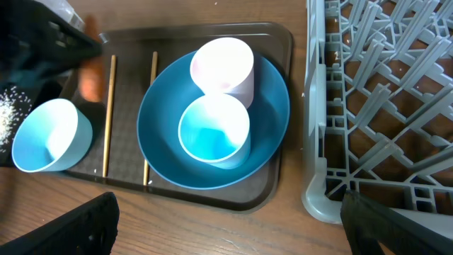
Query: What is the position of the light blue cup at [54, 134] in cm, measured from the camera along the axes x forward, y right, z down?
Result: (39.6, -29.6, 1.5)
